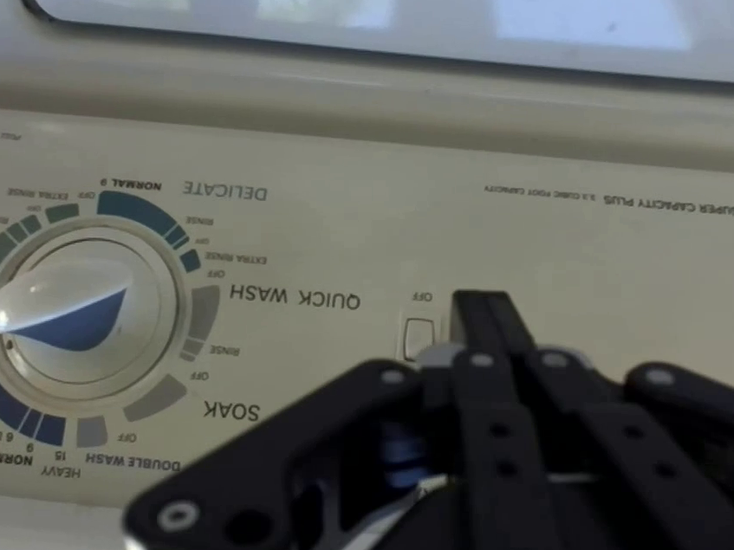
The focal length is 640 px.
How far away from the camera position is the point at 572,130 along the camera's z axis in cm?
27.5

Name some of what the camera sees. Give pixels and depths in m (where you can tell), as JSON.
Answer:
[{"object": "small rectangular button", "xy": [420, 339]}, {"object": "large dial", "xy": [88, 314], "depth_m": 0.210}]

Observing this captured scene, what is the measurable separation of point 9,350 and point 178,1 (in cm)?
14.9

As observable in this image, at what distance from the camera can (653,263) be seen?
239 mm

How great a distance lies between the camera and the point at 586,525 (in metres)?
0.087

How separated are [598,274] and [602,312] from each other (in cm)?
1.5

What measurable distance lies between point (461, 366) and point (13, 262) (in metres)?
0.187

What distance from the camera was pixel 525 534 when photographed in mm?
74

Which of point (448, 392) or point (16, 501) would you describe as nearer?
point (448, 392)

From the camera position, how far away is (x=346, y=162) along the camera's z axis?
0.252 metres

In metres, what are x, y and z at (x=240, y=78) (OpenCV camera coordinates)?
(-0.054, -0.084, 0.271)

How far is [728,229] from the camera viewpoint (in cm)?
24.4

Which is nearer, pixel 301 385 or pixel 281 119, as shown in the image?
pixel 301 385

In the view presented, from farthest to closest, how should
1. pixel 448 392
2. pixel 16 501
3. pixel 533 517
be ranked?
pixel 16 501, pixel 448 392, pixel 533 517

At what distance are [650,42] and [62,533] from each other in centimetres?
27.3

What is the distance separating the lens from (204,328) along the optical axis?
0.229 metres

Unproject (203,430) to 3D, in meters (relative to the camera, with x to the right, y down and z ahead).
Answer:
(-0.057, 0.054, 0.221)

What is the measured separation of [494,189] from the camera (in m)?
0.249
